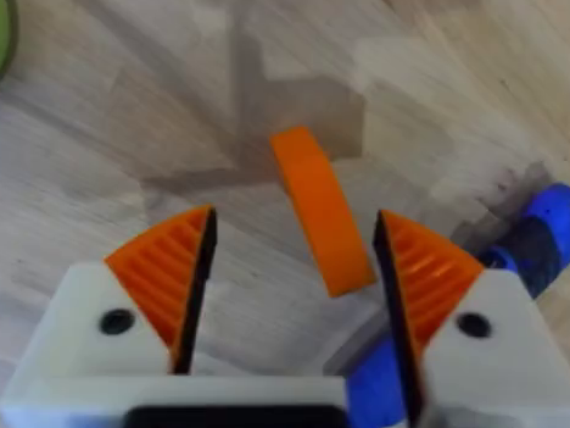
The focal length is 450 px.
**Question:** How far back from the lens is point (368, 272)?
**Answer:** Around 19.2 cm

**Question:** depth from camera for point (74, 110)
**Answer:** Around 21.1 cm

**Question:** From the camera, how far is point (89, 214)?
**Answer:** Around 23.5 cm

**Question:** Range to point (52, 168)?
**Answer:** Around 22.2 cm

